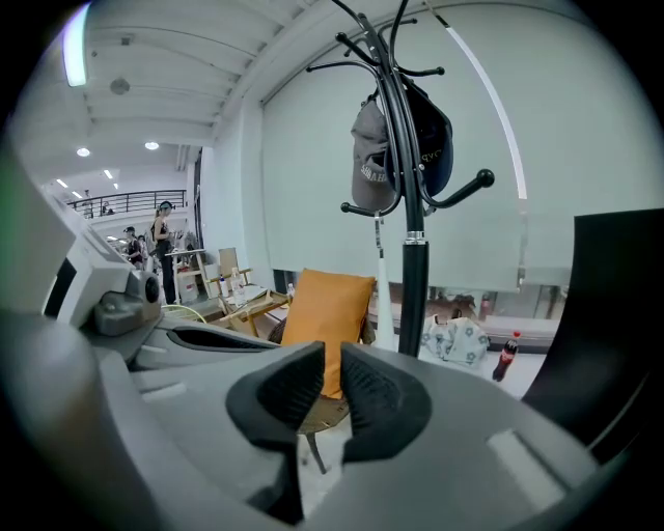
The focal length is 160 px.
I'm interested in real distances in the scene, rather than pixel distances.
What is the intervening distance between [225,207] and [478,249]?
85.09 inches

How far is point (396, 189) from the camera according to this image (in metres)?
0.26

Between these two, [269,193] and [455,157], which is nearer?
[455,157]

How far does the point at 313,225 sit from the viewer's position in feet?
3.47

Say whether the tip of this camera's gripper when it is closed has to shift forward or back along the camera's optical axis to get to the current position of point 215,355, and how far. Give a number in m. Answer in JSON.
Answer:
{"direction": "back", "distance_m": 0.036}

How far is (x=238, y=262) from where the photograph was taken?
148.9 cm

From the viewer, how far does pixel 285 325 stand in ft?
2.39

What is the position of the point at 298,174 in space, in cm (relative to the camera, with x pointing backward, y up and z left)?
(-106.5, 67.1, 26.0)

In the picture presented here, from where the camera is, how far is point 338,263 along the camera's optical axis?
0.98 meters

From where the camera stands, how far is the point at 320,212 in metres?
1.00

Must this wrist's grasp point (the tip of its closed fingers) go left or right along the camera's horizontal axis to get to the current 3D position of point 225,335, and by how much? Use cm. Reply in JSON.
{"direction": "left", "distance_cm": 7.6}

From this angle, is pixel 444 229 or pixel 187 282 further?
pixel 187 282

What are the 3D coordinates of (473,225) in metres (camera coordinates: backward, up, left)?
(-0.502, 0.158, -0.571)

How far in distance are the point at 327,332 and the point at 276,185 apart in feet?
4.06

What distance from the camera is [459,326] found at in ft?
1.92

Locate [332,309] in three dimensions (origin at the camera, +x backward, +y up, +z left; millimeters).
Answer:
(-623, -184, 2)

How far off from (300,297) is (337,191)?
64.6 centimetres

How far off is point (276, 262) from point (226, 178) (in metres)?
1.16

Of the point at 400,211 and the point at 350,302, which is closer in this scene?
the point at 350,302

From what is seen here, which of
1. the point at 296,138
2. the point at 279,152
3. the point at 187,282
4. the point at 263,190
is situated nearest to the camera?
the point at 296,138

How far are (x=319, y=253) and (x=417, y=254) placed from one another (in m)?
0.85

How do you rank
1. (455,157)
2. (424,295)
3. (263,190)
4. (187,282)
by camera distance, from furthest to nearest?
(187,282) > (263,190) > (455,157) > (424,295)

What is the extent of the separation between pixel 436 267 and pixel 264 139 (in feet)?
5.93

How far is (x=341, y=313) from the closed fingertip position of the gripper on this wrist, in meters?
0.52

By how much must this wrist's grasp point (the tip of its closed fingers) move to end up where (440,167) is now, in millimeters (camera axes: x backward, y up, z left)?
(-124, 233, -206)

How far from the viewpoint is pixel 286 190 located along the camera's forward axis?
116.1 centimetres

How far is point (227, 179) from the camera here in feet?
4.64
